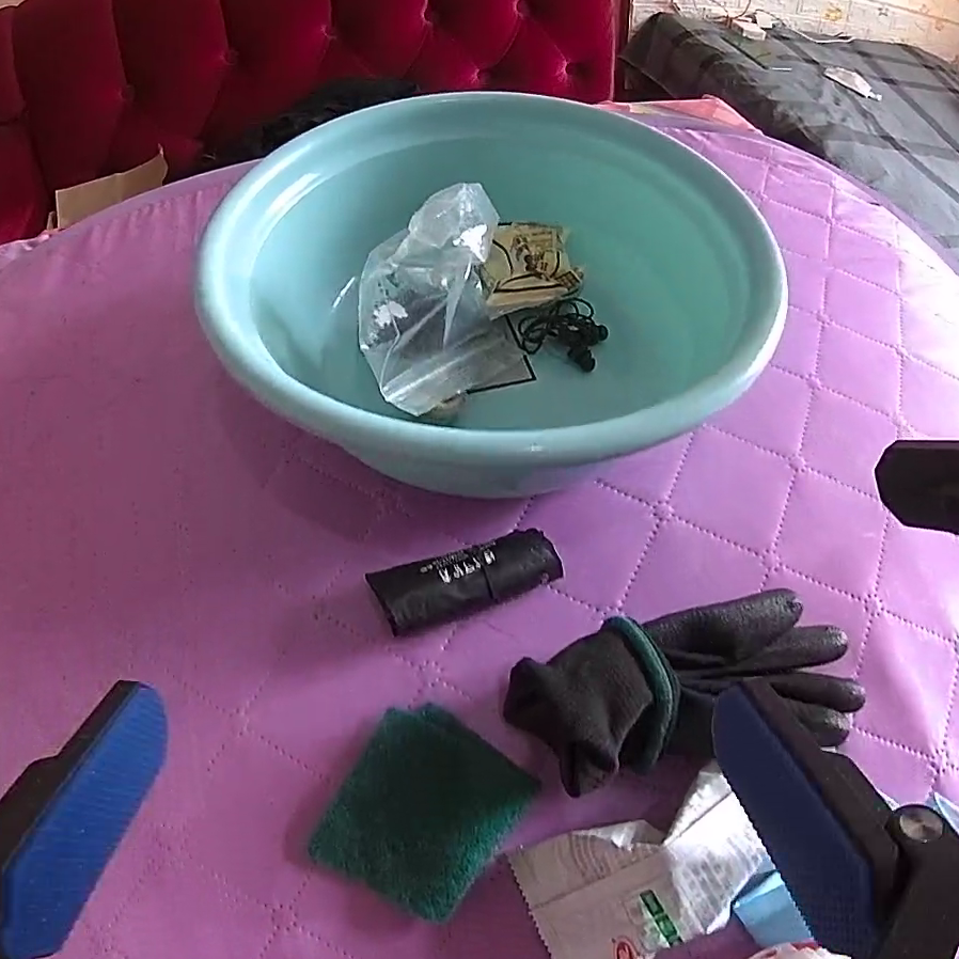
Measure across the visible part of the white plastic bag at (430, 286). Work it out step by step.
Physical size ≈ 8.8 cm
Edges: (417, 212), (450, 401)
Size in pixels = sqrt((450 - 417)^2 + (401 - 212)^2) = 192 px
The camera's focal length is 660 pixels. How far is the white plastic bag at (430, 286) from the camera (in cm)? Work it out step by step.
Depth = focal length * physical size / size in pixels = 660 * 8.8 / 192 = 30.3 cm
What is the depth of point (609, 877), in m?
0.196
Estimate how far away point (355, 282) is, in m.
0.368
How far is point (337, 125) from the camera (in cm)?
33.1
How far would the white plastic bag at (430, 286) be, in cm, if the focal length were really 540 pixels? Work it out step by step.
Depth = focal length * physical size / size in pixels = 540 * 8.8 / 192 = 24.8 cm
